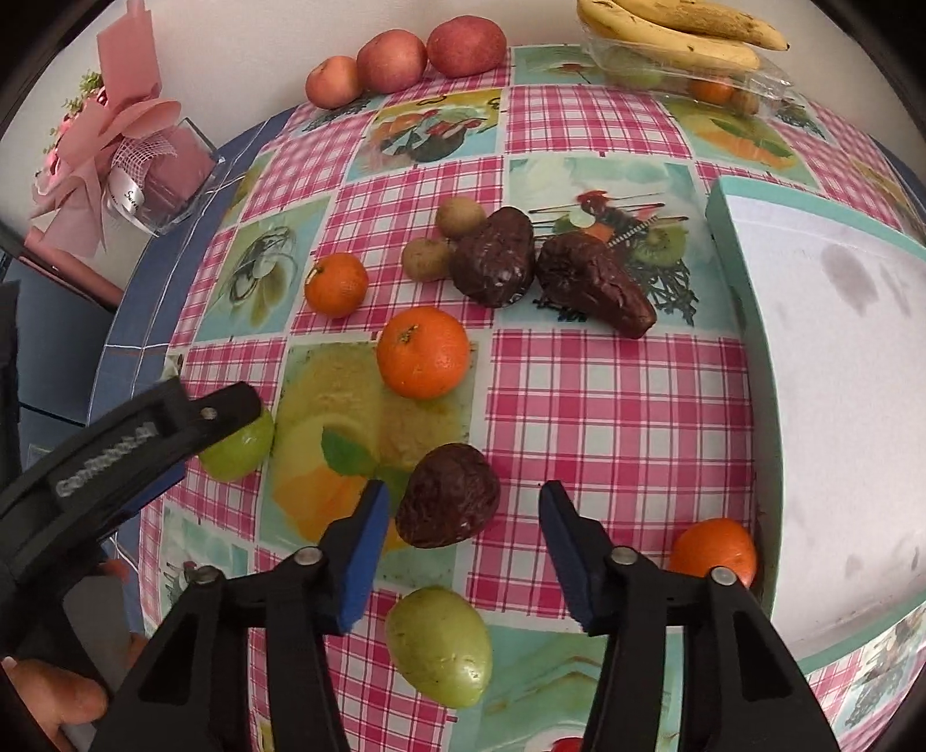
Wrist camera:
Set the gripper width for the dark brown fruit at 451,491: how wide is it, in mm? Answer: The physical width of the dark brown fruit at 451,491 comes out to 32 mm.
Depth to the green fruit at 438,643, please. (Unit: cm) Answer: The distance between the lens and the green fruit at 438,643 is 9.7 cm.
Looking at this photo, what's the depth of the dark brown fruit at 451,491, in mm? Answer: The estimated depth of the dark brown fruit at 451,491 from the camera is 118 mm.
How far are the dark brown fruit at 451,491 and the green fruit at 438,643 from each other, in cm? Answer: The green fruit at 438,643 lies at a distance from the dark brown fruit at 451,491 of about 5.4 cm.
